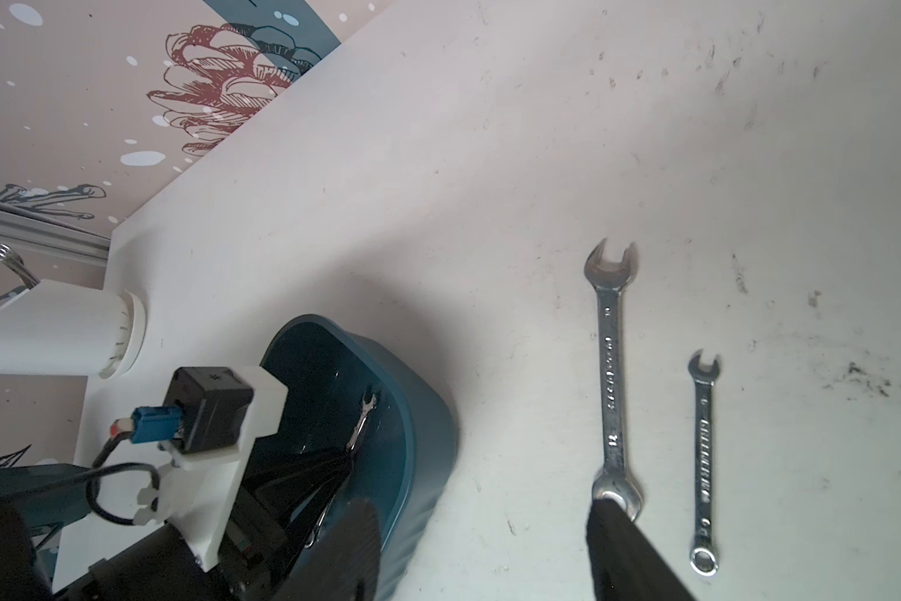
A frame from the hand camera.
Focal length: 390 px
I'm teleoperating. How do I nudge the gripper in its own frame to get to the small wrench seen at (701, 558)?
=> right 10.9cm, then down 11.0cm, then forward 5.8cm
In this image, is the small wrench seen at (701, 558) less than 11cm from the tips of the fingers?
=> no
